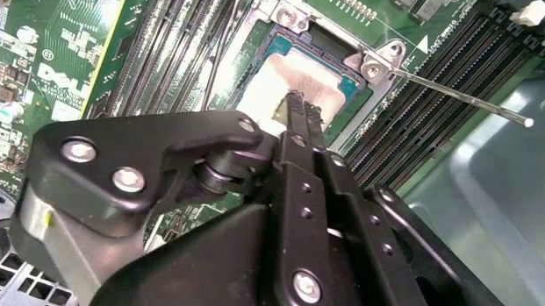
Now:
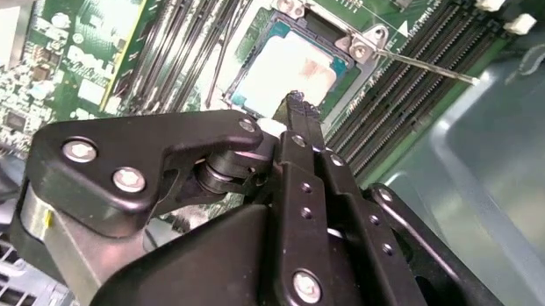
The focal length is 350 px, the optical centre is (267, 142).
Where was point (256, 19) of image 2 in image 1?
[253, 33]
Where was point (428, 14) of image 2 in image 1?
[452, 27]
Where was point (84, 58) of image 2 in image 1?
[56, 77]
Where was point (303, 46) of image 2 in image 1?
[307, 65]
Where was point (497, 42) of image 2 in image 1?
[532, 60]
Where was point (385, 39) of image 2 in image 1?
[402, 56]
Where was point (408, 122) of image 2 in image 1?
[426, 148]
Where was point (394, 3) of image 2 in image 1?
[414, 15]
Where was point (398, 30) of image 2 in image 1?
[417, 46]
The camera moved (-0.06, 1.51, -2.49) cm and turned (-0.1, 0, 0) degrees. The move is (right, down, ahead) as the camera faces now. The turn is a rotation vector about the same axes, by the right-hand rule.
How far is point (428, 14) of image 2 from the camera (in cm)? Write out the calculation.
In image 1: (452, 27)
Lens distortion: small
With the camera's turn undone = (452, 27) rotated by (0.1, 0, 0) degrees = (452, 26)
Disparity in x = 452 - 428 = 24 px
Pixels from centre = 452 - 267 = 185 px
Depth = (focal length * move right - pixels from centre * move ahead) / disparity = (350 * (-0.06) - 185 * (-2.49)) / 24 = (-21 - (-460.65)) / 24 = 439.65 / 24 = 18.3 cm
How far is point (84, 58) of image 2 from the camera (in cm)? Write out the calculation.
In image 1: (56, 77)
Lens distortion: small
With the camera's turn undone = (56, 77) rotated by (0.1, 0, 0) degrees = (56, 76)
Disparity in x = 56 - 84 = -28 px
Pixels from centre = 56 - 267 = -211 px
Depth = (focal length * move right - pixels from centre * move ahead) / disparity = (350 * (-0.06) - (-211) * (-2.49)) / (-28) = (-21 - 525.39) / (-28) = -546.39 / (-28) = 19.5 cm
